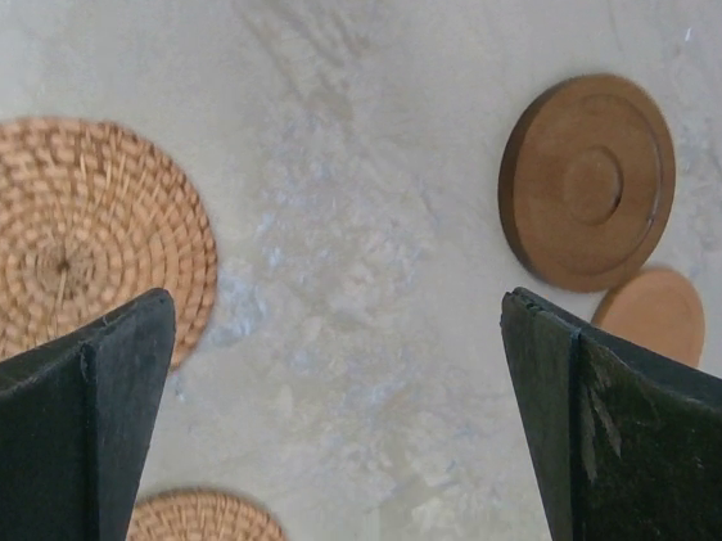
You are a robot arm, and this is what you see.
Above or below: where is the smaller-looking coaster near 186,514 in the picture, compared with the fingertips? In the picture, the smaller-looking coaster near 186,514 is below the fingertips.
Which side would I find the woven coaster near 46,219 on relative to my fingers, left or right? Relative to the end effector, the woven coaster near 46,219 falls on the left.
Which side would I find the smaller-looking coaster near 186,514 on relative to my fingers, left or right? Relative to the end effector, the smaller-looking coaster near 186,514 falls on the left.
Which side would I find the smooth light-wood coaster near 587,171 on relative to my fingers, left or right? Relative to the end effector, the smooth light-wood coaster near 587,171 falls on the right.
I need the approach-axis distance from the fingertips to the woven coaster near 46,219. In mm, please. Depth-wise, along the approach, the woven coaster near 46,219 lies in front of the fingers by 44 millimetres.
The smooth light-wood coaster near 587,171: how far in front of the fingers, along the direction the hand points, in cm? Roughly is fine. The smooth light-wood coaster near 587,171 lies ahead of the gripper tips, along the gripper axis, by 12 centimetres.
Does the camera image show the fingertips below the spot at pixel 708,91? Yes.
